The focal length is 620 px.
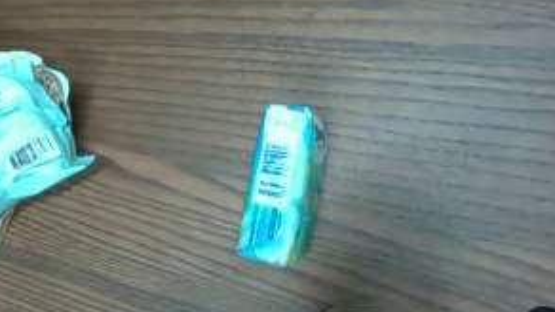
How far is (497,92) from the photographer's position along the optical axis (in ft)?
1.101

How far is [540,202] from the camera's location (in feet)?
1.075

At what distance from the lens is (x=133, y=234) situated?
0.353 meters

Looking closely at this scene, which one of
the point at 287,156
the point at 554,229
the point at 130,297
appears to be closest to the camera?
the point at 287,156

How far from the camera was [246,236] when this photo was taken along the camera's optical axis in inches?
11.59

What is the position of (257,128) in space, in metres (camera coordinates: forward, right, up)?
(0.350, -0.012, 0.016)

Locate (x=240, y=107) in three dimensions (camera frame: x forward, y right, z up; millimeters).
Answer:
(353, -22, 28)

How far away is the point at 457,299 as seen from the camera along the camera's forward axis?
0.328 meters

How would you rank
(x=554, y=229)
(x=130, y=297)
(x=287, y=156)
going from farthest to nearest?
(x=130, y=297)
(x=554, y=229)
(x=287, y=156)

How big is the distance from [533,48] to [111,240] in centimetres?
25.5

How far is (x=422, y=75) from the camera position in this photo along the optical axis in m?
0.341

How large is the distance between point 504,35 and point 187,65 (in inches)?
6.94

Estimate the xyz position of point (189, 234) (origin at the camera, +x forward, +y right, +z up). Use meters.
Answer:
(0.349, -0.051, -0.044)

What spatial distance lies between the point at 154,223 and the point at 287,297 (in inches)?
3.35

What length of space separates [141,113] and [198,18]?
2.60 inches

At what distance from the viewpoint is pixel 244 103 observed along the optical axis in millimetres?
352

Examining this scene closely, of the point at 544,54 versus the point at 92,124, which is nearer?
the point at 544,54

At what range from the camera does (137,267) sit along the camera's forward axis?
0.351m

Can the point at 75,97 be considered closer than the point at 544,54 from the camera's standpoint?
No

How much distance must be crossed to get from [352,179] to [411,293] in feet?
0.214

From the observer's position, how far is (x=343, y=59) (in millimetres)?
348

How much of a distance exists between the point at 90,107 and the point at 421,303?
0.709 feet
